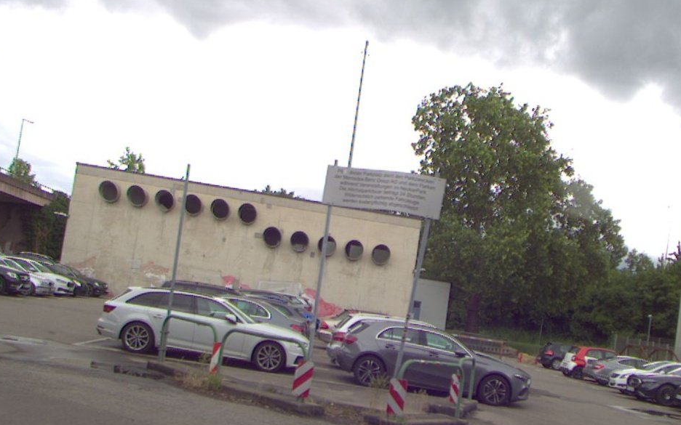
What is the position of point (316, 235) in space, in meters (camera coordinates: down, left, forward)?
(1.22, 1.31, 39.81)

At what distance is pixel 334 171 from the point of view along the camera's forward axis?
10.8m

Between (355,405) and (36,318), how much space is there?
38.5ft

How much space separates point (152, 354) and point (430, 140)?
40.6 metres

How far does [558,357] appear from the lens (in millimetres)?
37071

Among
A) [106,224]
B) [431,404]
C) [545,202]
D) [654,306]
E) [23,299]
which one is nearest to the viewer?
[431,404]

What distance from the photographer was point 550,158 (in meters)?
48.9

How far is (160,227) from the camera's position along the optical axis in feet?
130

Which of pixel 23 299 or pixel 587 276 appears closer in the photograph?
pixel 23 299

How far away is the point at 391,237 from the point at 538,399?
22303 millimetres

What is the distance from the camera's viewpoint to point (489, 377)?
1513 cm

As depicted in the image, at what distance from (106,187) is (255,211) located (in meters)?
8.19

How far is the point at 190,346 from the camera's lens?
15187mm

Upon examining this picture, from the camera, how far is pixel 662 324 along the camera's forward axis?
220 feet

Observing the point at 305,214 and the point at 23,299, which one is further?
the point at 305,214

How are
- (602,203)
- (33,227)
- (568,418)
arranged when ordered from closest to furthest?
(568,418)
(602,203)
(33,227)

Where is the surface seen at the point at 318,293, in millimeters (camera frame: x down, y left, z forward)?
(4279, 1213, 39425)

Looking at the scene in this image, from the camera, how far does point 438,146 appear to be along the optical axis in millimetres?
51666

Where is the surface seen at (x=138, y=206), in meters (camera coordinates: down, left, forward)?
(-0.26, 10.97, 39.74)

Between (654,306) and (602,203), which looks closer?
(602,203)

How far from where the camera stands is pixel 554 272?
49434 millimetres

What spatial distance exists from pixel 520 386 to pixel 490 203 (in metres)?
44.3

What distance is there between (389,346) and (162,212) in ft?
88.1
